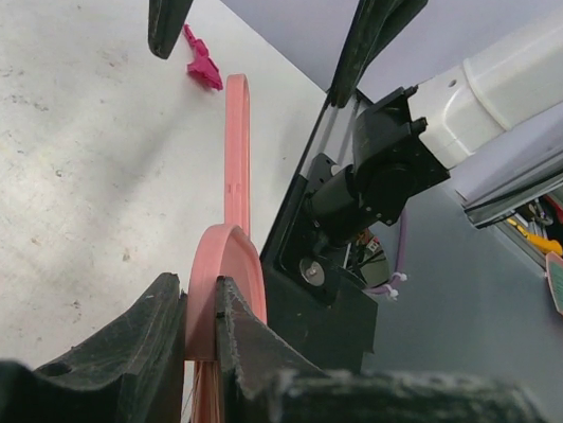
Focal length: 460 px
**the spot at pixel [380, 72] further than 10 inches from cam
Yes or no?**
yes

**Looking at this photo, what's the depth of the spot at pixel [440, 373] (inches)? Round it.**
19 inches

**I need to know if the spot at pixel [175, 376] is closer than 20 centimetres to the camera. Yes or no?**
yes

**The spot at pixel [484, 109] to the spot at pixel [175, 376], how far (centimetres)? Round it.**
35 centimetres

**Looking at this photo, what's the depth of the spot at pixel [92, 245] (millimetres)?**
316 millimetres

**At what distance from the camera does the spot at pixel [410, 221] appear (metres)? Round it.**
0.63 metres

